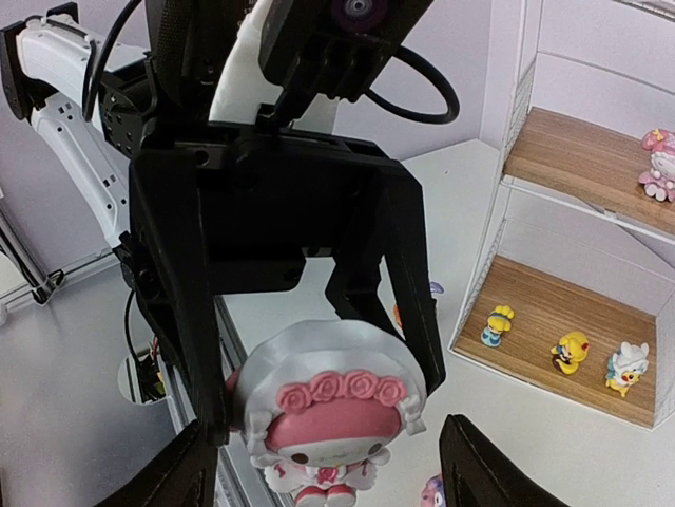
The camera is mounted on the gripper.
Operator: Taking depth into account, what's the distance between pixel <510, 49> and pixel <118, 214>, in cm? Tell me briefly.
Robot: Estimated: 84.6 centimeters.
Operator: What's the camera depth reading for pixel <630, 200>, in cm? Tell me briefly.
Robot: Roughly 21.6 centimeters.
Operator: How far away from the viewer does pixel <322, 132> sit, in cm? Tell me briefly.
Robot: About 14.5 centimeters from the camera.
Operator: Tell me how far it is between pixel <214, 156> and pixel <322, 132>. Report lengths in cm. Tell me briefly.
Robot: Close to 4.8 centimeters.
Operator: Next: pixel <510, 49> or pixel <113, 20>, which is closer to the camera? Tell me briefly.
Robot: It's pixel <113, 20>.
